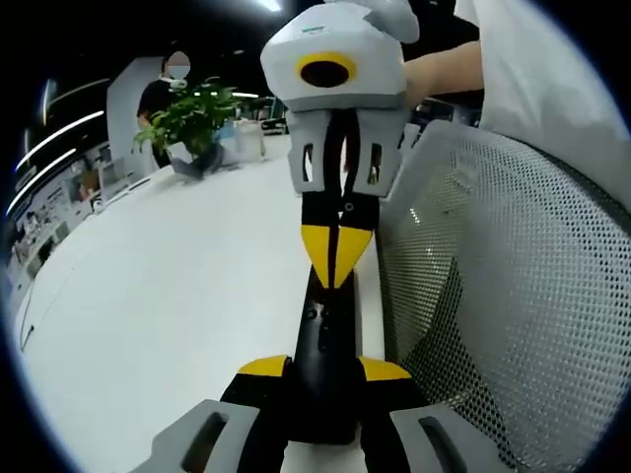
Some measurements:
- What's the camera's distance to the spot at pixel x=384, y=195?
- I'd say 12.1 centimetres.
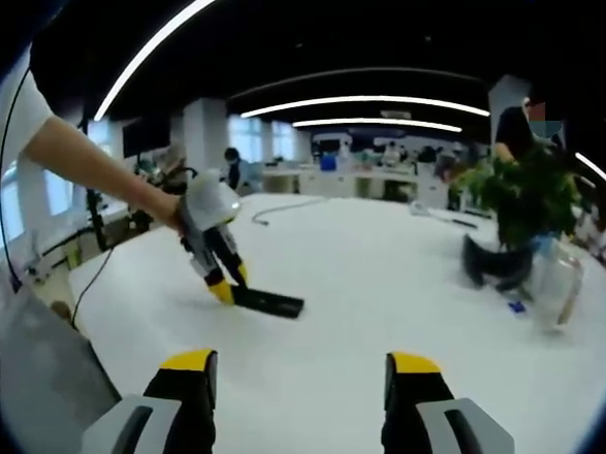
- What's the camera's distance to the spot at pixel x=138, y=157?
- I'd say 140.3 centimetres.
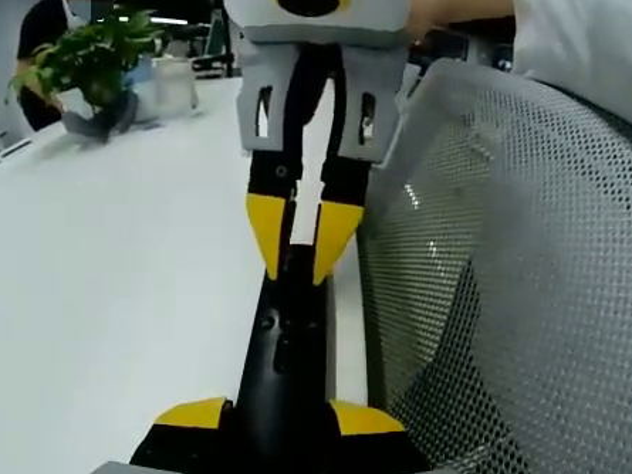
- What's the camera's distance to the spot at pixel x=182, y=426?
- I'd say 7.6 centimetres.
